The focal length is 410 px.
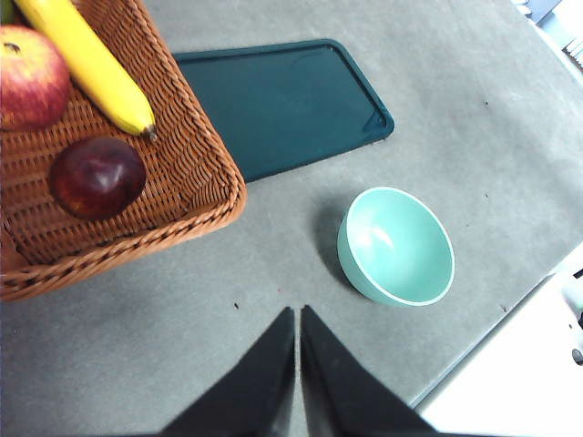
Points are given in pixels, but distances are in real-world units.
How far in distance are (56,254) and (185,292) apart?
0.098 metres

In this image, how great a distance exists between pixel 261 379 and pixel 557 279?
1.898 ft

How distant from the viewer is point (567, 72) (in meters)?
0.870

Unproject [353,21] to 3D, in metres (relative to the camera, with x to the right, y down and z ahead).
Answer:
(0.083, -0.297, 0.622)

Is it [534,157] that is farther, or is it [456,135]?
[534,157]

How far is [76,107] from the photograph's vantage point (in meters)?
0.366

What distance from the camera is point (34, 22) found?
332 millimetres

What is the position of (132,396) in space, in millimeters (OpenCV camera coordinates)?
(-117, 126, 294)

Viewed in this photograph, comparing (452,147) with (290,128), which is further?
(452,147)

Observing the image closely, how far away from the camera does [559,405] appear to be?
1.471ft

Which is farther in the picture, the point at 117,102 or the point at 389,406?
the point at 117,102

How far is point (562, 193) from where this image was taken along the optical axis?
64.6cm

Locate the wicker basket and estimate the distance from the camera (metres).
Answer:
(196, 159), 0.353 metres

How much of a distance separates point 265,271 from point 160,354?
0.370 feet

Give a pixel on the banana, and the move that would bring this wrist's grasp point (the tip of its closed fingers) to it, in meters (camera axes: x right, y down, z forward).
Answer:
[92,64], offset (-0.170, -0.157, 0.219)

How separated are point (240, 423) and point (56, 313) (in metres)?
0.283

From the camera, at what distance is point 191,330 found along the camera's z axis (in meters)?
0.330

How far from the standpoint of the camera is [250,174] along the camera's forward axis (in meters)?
0.414

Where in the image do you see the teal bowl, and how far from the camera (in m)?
(398, 247), 0.451 m

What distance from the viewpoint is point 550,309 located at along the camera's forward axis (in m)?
0.511
